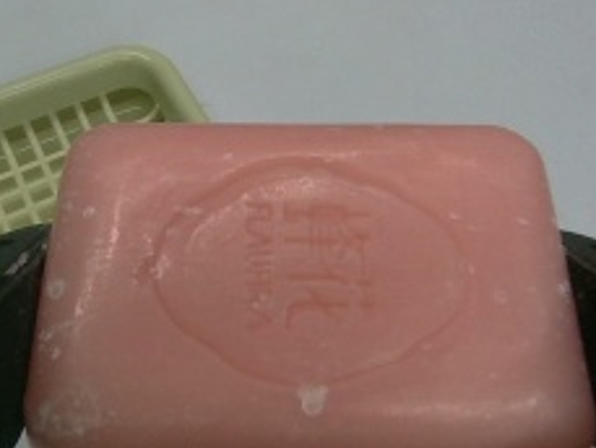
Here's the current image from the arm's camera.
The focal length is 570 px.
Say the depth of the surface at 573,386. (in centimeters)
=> 7.4 centimeters
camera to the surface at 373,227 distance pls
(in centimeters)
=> 7.5 centimeters
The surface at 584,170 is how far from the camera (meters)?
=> 0.239 meters
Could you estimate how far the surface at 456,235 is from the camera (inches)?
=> 3.0 inches
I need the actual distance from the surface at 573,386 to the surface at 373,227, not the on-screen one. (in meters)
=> 0.031 meters
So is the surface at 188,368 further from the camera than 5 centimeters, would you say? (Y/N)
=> Y
